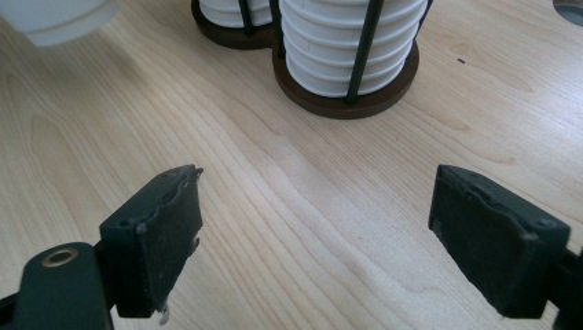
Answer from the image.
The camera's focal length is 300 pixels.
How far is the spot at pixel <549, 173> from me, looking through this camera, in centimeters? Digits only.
18.4
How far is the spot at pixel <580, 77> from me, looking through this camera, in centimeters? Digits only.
21.2
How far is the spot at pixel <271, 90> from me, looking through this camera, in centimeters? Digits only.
22.7
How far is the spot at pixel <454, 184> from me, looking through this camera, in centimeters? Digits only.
8.4
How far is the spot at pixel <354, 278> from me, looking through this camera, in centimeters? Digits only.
16.6
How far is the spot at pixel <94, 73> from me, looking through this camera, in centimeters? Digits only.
24.8
